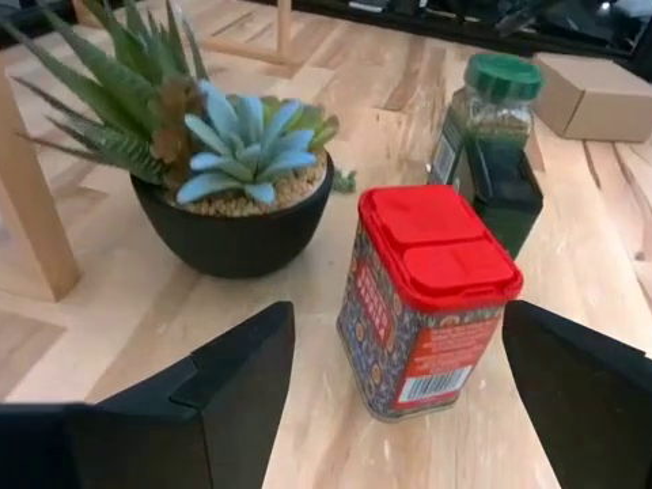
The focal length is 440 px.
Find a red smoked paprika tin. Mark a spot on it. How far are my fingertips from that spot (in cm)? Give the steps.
Where the fingertips would meet: at (389, 327), depth ≈ 11.0 cm
Red smoked paprika tin: at (433, 277), depth ≈ 14.6 cm
Forward = object depth - fingertip depth = 14.6 - 11.0 = 3.6 cm
Right of the fingertips ≈ 1.8 cm
Down from the fingertips ≈ -1.0 cm
Total distance = sqrt(forward^2 + right^2 + down^2) = sqrt(3.6^2 + 1.8^2 + (-1.0)^2) = 4.1 cm
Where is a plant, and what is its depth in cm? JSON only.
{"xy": [250, 155], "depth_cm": 17.2}
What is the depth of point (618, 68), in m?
0.467
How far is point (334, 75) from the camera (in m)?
0.484
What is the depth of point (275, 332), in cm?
8.8
